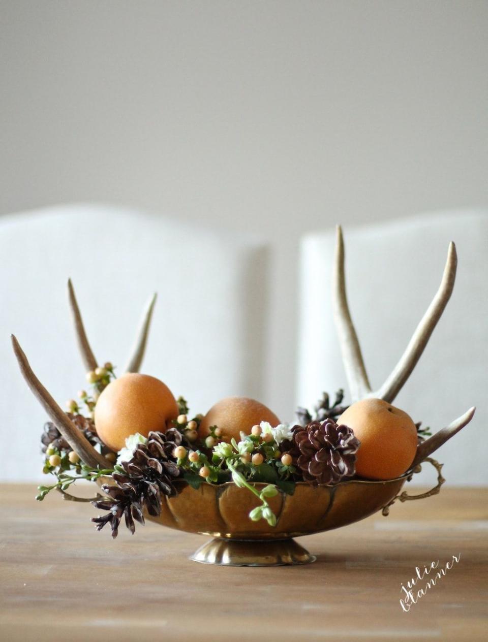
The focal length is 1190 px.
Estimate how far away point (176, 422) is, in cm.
104.6
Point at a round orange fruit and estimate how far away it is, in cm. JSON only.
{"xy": [133, 409], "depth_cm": 101.9}
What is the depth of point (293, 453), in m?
0.977
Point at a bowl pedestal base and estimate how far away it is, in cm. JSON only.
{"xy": [252, 552], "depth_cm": 105.7}
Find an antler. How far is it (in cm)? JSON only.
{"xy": [413, 346], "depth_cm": 111.7}
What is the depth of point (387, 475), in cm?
100.8
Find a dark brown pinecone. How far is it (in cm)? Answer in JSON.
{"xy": [143, 482], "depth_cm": 97.2}
